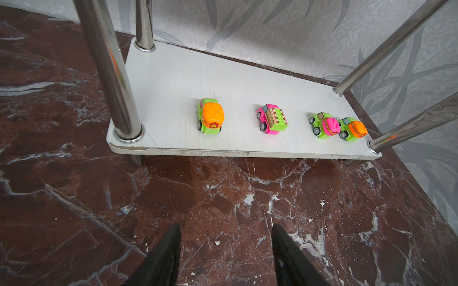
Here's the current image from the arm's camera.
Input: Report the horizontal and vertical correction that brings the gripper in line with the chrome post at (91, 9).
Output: 69 mm to the left and 108 mm up
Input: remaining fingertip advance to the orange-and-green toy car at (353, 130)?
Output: 218 mm
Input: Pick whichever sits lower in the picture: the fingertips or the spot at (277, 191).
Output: The fingertips
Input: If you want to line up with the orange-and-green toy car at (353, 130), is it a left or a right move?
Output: Right
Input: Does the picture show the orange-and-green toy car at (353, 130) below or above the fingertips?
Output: Above
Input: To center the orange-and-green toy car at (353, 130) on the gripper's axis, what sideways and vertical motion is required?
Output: 242 mm to the right and 30 mm down
